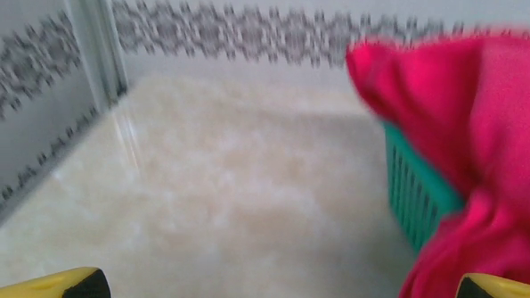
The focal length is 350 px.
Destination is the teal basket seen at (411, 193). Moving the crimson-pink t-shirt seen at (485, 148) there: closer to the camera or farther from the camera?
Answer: Farther.
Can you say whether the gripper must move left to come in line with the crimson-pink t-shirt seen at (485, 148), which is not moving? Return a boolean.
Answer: False
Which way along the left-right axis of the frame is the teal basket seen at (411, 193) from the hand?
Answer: Right.
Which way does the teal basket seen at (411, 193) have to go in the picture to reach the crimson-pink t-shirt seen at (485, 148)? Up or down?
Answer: Up.
